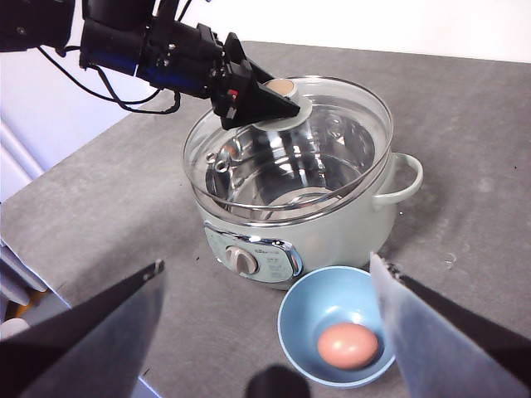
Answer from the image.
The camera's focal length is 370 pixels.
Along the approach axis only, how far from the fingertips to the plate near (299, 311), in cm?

21.4 centimetres

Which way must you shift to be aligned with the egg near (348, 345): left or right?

Right

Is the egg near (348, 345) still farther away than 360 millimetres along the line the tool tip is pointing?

No

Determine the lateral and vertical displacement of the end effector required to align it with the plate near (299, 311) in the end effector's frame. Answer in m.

0.030 metres right, 0.186 metres down

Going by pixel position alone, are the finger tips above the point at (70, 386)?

Yes

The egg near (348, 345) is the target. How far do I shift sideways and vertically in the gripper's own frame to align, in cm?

7.4 centimetres right, 18.9 centimetres down

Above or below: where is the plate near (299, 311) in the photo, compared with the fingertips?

Below

